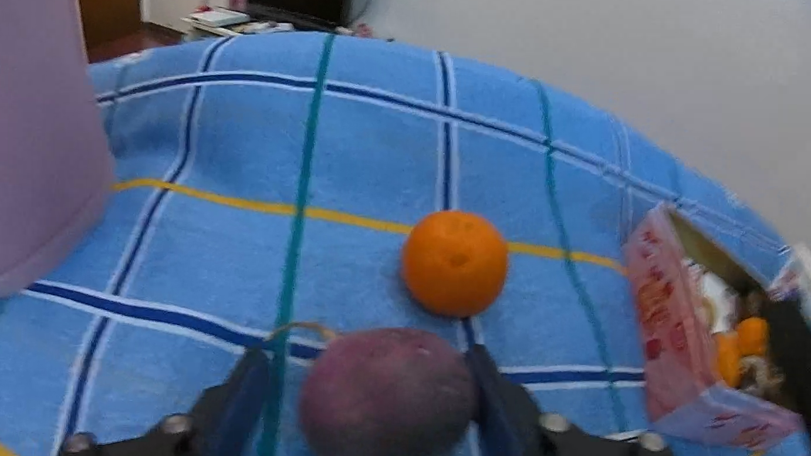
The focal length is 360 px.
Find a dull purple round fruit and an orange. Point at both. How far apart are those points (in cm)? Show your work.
Dull purple round fruit: at (387, 405), depth ≈ 8.0 cm
Orange: at (453, 262), depth ≈ 13.5 cm
Difference in the image plane ≈ 4.4 cm
Depth difference = 13.5 − 8.0 = 5.5 cm
Total distance = √(difference in the image plane² + depth difference²) = √(4.4² + 5.5²) = 7.0 cm
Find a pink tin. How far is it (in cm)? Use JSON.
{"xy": [668, 329], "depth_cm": 14.3}
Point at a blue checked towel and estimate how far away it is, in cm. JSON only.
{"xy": [198, 242], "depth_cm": 15.3}
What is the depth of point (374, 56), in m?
0.206
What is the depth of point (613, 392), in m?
0.135
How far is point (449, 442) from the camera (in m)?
0.082
